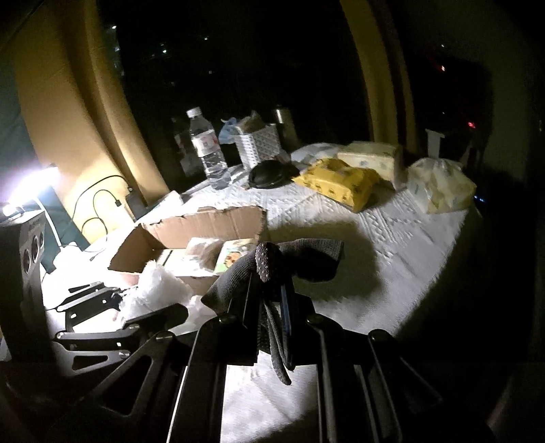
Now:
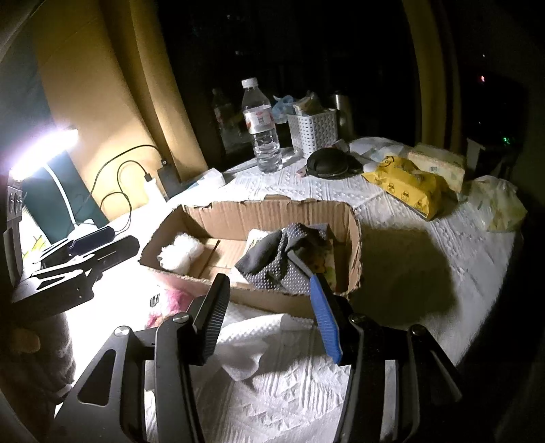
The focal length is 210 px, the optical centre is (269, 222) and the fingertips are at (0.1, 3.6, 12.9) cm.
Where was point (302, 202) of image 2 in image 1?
[225, 210]
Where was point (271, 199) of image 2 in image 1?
[202, 211]
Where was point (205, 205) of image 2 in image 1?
[157, 221]
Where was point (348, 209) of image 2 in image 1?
[260, 211]
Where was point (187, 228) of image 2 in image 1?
[148, 242]
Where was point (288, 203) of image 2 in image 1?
[214, 213]
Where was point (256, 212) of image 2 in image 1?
[193, 223]
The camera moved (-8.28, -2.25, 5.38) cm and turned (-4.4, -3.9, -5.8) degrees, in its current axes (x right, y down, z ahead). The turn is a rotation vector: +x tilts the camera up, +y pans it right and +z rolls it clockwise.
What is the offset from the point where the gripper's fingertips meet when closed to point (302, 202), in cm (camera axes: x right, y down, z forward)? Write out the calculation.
Match in image 1: (225, 210)
Lens distortion: small
Without the rotation = (225, 210) rotated by (4.4, 3.9, 5.8) degrees = (242, 190)
Disparity in x = 242 − 302 = -60 px
Pixels from centre = 242 − 269 = -27 px
Depth = (focal length × move right − pixels from centre × move ahead) ÷ disparity = (210 × (-8.28) − (-27) × 5.38) ÷ (-60) = (-1738.8 − (-145.26)) ÷ (-60) = -1593.54 ÷ (-60) = 26.6 cm
Right of the camera = (x − centre x) × depth ÷ focal length = (302 − 269) × 26.6 ÷ 210 = 4.2 cm
Down from the camera = (y − centre y) × depth ÷ focal length = (202 − 222) × 26.6 ÷ 210 = -2.5 cm
Offset = (right, down, depth) − fingertips = (4.2, -2.5, 26.6) − (0.1, 3.6, 12.9) = (4.1, -6.1, 13.7) cm
Between the fingers? no
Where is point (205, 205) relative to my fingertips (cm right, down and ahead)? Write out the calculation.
Match in image 1: (157, 221)
Lens distortion: too large to triangulate
Depth ≈ 30.3 cm
Right of the camera ≈ -9.6 cm
Down from the camera ≈ -2.6 cm
Offset = (right, down, depth) − fingertips = (-9.6, -2.6, 30.3) − (0.1, 3.6, 12.9) = (-9.7, -6.2, 17.4) cm
Between the fingers? no
